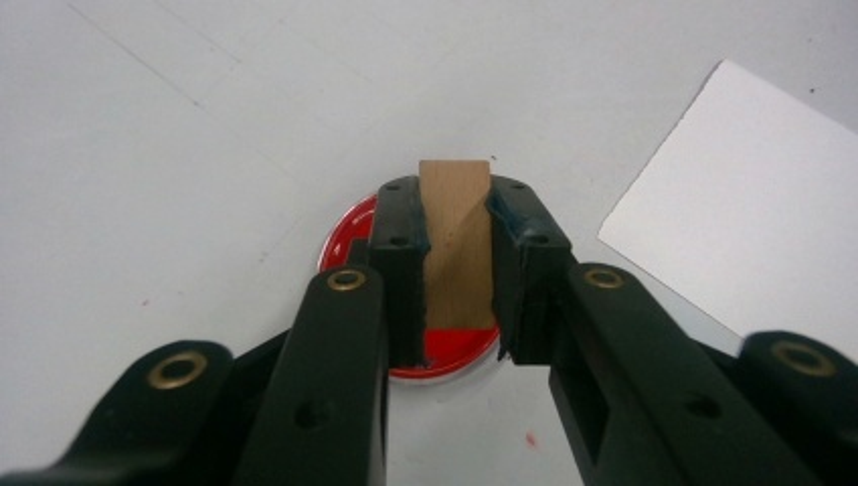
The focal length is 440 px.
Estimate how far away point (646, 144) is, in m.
0.192
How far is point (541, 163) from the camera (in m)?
0.193
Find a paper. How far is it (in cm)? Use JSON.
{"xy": [731, 219], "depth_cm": 18.1}
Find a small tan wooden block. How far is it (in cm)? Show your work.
Pixel: (454, 179)
Edges: (455, 162), (457, 326)
Size in the image = √((457 - 455)² + (326 - 162)²) = 164 px
Real size ≈ 3.8 cm
Depth = focal length · real size / size in the image = 440 · 3.8 / 164 = 10.2 cm
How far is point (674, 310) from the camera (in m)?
0.173
